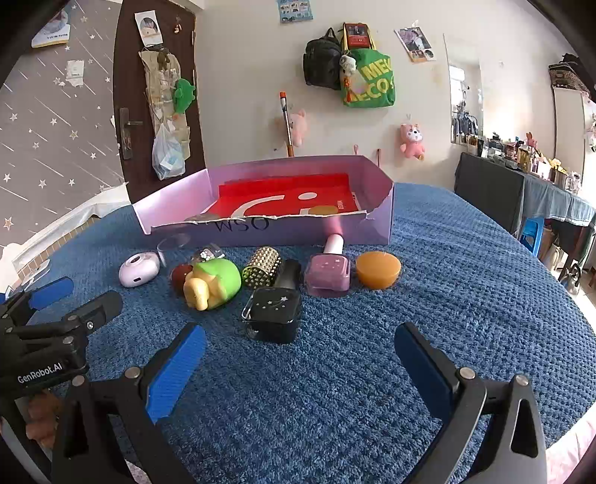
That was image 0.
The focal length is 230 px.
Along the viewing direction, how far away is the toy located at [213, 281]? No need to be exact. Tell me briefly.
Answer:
Roughly 6 inches.
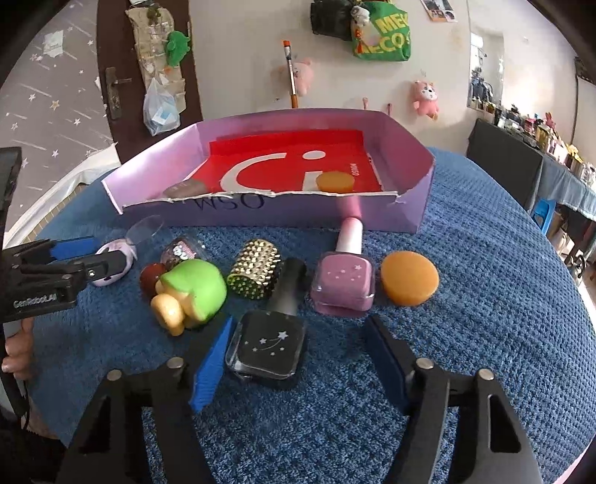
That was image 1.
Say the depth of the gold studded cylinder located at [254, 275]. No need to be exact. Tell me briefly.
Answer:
It's roughly 5 inches from the lens.
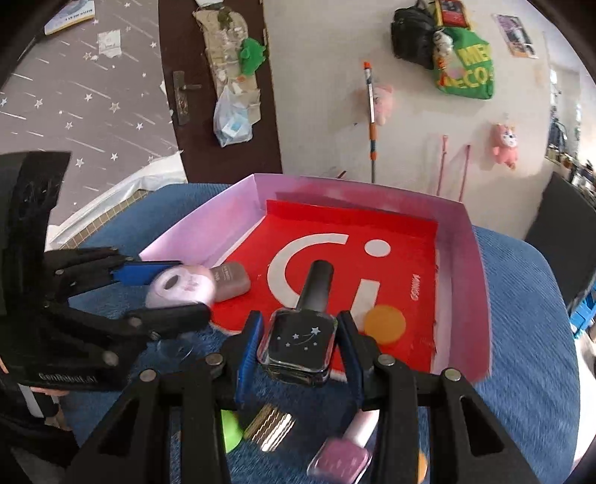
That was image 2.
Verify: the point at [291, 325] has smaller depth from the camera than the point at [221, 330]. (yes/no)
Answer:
yes
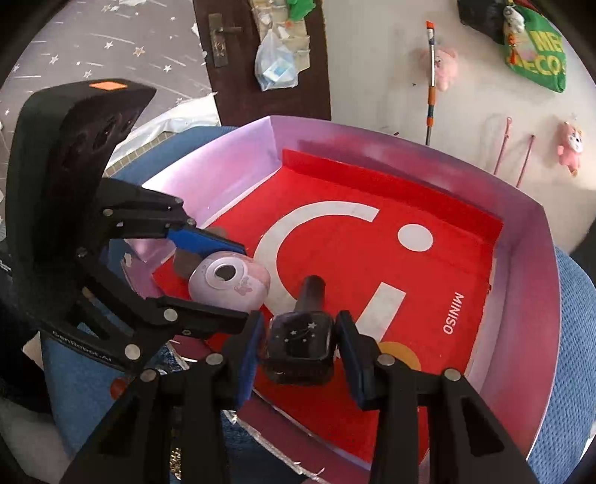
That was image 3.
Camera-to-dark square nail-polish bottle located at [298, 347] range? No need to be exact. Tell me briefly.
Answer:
Roughly 4 inches from the viewpoint.
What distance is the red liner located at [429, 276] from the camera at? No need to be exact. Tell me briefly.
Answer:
The red liner located at [429, 276] sits about 6 inches away.
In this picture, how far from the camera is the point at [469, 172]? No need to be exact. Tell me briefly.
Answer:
Its depth is about 6 inches.
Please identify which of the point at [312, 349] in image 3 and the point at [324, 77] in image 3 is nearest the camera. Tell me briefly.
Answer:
Pretty sure it's the point at [312, 349] in image 3.
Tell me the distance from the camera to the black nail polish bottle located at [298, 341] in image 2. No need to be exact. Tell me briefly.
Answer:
Roughly 4 inches from the viewpoint.
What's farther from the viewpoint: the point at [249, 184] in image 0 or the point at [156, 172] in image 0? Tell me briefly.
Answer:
The point at [156, 172] in image 0, by depth.
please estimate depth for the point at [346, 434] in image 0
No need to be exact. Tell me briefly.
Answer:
3 inches from the camera.
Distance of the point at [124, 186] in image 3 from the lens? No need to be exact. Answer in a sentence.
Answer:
The camera is 5 inches from the point at [124, 186] in image 3.
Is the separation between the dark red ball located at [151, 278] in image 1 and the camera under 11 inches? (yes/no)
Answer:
yes
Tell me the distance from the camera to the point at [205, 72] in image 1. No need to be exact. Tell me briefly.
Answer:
Approximately 44 inches.
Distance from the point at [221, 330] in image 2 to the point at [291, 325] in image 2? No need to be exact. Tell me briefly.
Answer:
Best guess: 3 inches.
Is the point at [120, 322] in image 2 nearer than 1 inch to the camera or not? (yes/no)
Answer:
no
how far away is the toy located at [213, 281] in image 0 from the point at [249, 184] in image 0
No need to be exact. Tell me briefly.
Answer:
Close to 12 inches.
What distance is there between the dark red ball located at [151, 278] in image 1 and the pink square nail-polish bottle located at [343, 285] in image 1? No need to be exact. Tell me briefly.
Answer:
Approximately 5 inches.
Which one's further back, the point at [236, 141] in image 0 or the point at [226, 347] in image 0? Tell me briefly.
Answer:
The point at [236, 141] in image 0 is the farther one.
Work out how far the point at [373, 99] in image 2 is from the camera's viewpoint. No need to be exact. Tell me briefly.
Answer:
Roughly 39 inches.
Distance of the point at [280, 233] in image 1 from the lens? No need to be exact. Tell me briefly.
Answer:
I'd estimate 7 inches.
